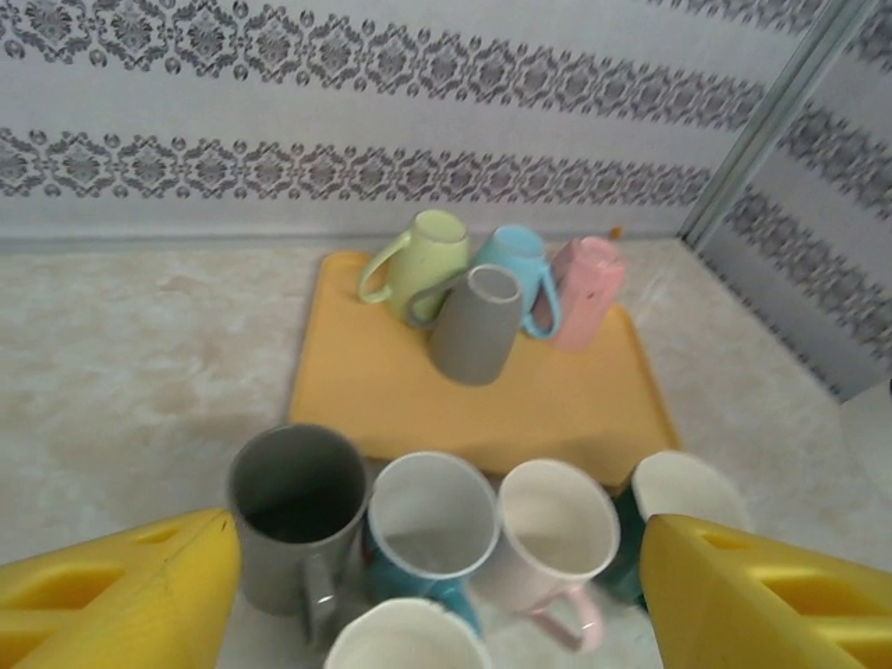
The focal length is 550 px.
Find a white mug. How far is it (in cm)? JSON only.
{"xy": [559, 540], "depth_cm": 39.5}
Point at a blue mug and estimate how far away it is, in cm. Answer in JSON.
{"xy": [512, 247], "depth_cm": 54.8}
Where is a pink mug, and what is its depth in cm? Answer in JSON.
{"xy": [587, 268], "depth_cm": 55.5}
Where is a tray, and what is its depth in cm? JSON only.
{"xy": [587, 410], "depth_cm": 56.3}
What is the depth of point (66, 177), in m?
0.536
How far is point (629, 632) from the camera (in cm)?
41.3
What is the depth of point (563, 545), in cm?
39.2
